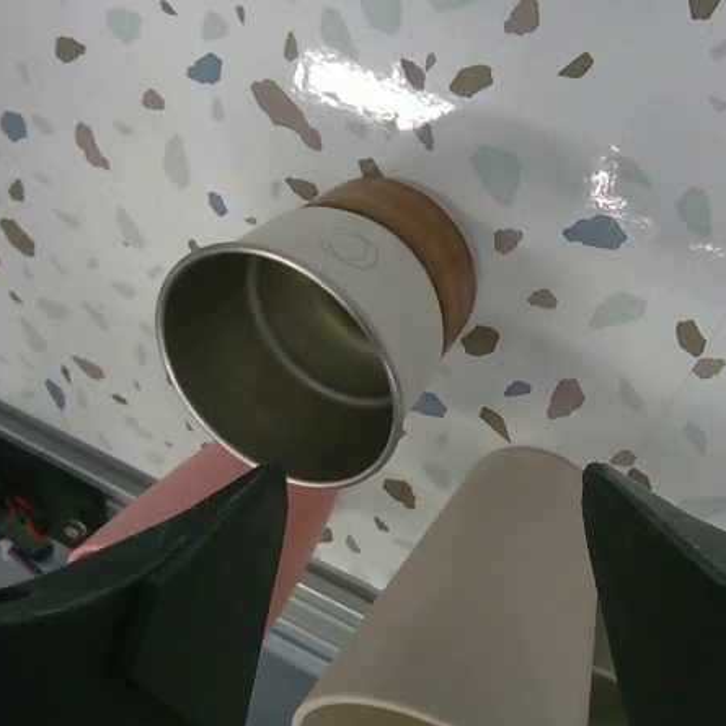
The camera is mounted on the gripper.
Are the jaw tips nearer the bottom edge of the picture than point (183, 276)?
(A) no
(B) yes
B
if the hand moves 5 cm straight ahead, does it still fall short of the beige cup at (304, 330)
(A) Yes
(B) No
A
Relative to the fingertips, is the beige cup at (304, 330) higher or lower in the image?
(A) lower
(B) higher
B
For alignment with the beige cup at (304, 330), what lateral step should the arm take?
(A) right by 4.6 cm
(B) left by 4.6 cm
B
